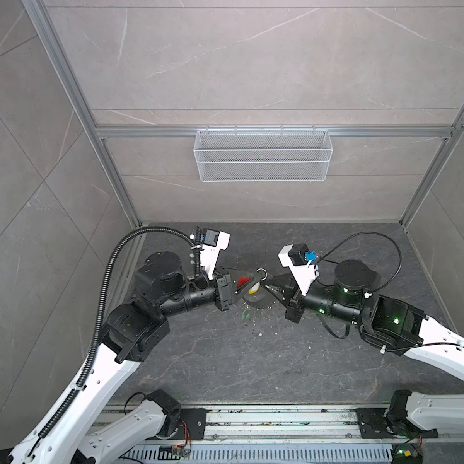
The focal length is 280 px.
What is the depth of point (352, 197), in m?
1.17
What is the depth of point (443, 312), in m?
1.02
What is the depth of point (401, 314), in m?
0.47
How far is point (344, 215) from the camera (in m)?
1.26
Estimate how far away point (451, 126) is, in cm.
93.0
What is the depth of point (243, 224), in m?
1.22
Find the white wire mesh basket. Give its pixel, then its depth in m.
(280, 159), 0.900 m
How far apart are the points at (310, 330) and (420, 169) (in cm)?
73.4
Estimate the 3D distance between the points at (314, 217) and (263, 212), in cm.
23.3
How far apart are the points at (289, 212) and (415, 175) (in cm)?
51.0
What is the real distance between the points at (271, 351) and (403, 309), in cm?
50.6
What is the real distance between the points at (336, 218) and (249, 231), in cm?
39.9
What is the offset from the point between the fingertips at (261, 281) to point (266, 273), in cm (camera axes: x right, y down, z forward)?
1.1, -1.9, -2.2
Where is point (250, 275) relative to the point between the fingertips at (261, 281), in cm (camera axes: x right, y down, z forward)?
-2.1, -1.7, -3.7
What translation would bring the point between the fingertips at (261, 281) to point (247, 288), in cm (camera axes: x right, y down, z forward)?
-2.8, 1.0, -3.9
